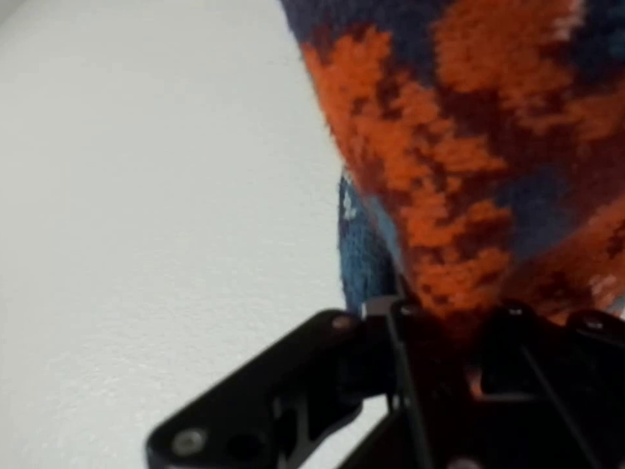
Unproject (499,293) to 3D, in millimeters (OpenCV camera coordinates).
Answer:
(49, 15, 122)

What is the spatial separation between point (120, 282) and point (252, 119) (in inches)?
11.05

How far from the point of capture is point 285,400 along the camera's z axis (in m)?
0.10

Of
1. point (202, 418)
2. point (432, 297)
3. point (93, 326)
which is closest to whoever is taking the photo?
point (202, 418)

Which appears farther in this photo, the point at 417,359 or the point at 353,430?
the point at 353,430

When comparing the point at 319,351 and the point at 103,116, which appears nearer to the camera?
the point at 319,351

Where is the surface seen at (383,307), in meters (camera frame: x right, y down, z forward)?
(0.020, 0.021, 0.133)

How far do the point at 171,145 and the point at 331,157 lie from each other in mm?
256

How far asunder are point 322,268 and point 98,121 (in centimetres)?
47.6

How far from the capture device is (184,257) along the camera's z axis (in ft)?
2.04

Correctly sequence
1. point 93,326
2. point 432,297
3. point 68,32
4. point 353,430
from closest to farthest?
point 432,297, point 353,430, point 93,326, point 68,32

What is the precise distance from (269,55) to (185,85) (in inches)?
5.58

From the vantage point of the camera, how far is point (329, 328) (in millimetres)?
117

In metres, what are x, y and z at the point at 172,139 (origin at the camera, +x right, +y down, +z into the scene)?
(-0.202, -0.138, 0.710)

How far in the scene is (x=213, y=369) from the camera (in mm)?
541

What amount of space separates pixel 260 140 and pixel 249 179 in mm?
60

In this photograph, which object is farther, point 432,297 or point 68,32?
point 68,32

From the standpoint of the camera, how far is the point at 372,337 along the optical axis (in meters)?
0.12

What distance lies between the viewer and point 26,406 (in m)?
0.64

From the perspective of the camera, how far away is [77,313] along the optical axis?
2.159 ft

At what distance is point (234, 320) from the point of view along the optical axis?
555mm

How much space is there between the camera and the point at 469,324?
124mm

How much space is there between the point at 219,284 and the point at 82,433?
0.783 feet
